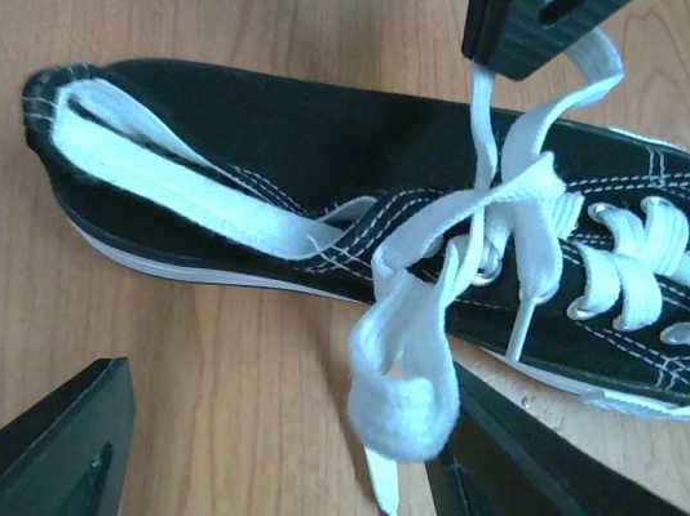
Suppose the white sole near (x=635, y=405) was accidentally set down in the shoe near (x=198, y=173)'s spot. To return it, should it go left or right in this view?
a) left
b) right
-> b
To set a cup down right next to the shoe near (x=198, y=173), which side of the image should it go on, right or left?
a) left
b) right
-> a
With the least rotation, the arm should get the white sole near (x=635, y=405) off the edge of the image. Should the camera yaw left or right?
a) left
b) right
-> a
